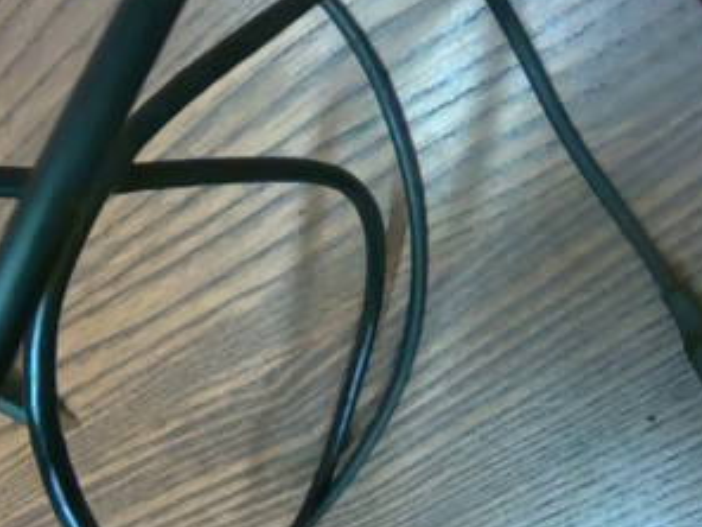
Operator: Let me know the depth of the spot at pixel (x=302, y=84).
Robot: Approx. 196 mm
Operator: I'd like to know the distance between the spot at pixel (x=84, y=27) and the spot at pixel (x=302, y=84).
Robot: Approx. 63 mm
Operator: What's the distance to the spot at pixel (x=383, y=499) from the camera position?
Robot: Approx. 211 mm
